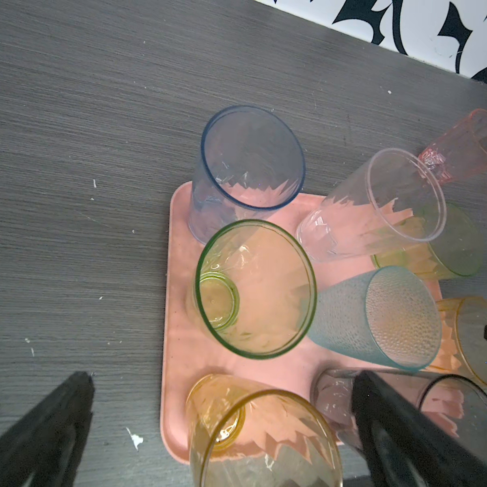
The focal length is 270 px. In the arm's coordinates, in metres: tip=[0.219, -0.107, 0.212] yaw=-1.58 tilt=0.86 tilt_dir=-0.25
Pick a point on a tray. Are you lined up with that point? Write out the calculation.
Tray: pixel (195, 356)
Going straight down, the gripper lands at: (164, 358)
Error right in the picture ≈ 0.032 m
Error up in the picture ≈ 0.001 m
Picture right, in the arm's axes = (cos(yaw), sin(yaw)) = (cos(-1.58), sin(-1.58)) = (-0.009, -1.000)
Picture up, in the arm's axes = (-sin(yaw), cos(yaw)) = (1.000, -0.009)
Move = error right × picture right + error up × picture up = 0.032 × (-0.009, -1.000) + 0.001 × (1.000, -0.009) = (0.001, -0.032) m
New position = tip + move = (0.219, -0.107) + (0.001, -0.032) = (0.220, -0.139) m
Length of the move = √(0.001² + (-0.032)²) = 0.032 m
Lined up (within 0.02 m)? 0.032 ≥ 0.02, so no
